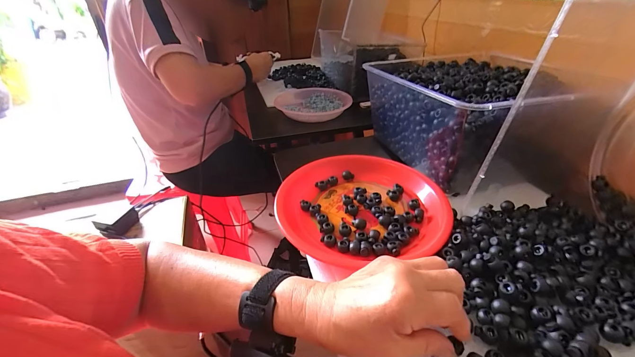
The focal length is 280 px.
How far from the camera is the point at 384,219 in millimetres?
368

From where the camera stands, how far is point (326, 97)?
77.1cm

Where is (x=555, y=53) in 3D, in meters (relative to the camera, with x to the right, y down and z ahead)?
(0.399, -0.209, 0.474)

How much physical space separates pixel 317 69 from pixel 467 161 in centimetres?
71.6

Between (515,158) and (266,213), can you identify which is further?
(266,213)

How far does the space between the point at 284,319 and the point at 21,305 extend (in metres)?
0.169

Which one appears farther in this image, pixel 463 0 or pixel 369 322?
pixel 463 0

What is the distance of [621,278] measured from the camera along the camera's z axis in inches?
11.29

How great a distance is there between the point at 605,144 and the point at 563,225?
108 millimetres

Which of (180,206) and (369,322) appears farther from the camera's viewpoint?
(180,206)

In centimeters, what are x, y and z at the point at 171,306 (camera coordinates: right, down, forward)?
(-14.6, 12.7, 28.2)

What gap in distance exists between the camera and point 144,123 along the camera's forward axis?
2.572ft

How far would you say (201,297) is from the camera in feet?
0.915

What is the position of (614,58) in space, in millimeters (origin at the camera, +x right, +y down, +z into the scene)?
(451, -182, 430)

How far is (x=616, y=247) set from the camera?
0.309 metres

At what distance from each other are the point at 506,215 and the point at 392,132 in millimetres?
235

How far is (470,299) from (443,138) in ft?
0.683

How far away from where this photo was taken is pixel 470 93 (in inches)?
16.69

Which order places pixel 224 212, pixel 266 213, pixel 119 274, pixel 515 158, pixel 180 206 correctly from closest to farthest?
1. pixel 119 274
2. pixel 515 158
3. pixel 180 206
4. pixel 224 212
5. pixel 266 213

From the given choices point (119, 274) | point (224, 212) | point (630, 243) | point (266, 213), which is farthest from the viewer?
point (266, 213)

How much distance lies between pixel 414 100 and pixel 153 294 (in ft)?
1.385

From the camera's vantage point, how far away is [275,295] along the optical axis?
0.819 ft

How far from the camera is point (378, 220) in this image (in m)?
0.375
